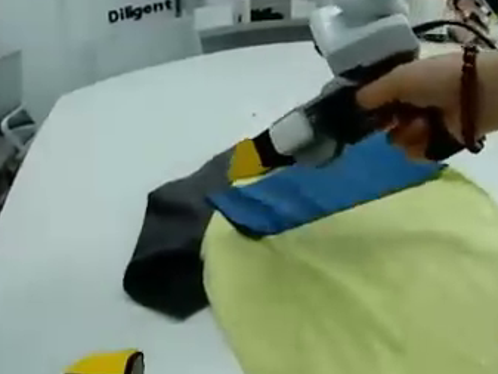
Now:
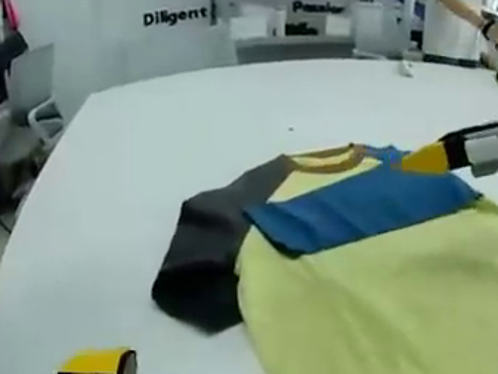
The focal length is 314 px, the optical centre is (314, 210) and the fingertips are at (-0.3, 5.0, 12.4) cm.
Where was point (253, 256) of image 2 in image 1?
[218, 241]
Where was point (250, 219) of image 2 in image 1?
[213, 205]
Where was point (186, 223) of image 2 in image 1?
[153, 214]
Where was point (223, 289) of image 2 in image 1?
[191, 275]
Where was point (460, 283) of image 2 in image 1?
[427, 256]
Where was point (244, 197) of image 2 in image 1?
[208, 183]
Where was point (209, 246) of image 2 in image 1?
[175, 234]
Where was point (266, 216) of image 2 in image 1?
[229, 201]
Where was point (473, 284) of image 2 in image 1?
[441, 257]
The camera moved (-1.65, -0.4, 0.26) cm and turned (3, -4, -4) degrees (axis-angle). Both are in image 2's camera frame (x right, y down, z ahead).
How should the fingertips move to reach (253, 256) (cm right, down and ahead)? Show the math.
Same point in image 1: (218, 241)
Lens distortion: too large to triangulate
Depth by eye ~ 28.7 cm
Right of the camera ~ -5.7 cm
Down from the camera ~ 4.3 cm
Offset = (right, down, depth) - fingertips = (-5.7, 4.3, 28.7) - (-0.3, 5.0, 12.4) = (-5.4, -0.7, 16.3) cm
Would the fingertips close on that exact spot? no
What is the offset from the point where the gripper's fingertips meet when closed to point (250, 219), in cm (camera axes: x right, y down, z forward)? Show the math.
Same point in image 1: (213, 205)
Lens distortion: too large to triangulate
Depth by eye ~ 33.1 cm
Right of the camera ~ -6.9 cm
Down from the camera ~ 0.9 cm
Offset = (right, down, depth) - fingertips = (-6.9, 0.9, 33.1) - (-0.3, 5.0, 12.4) = (-6.6, -4.1, 20.7) cm
Would the fingertips close on that exact spot? no
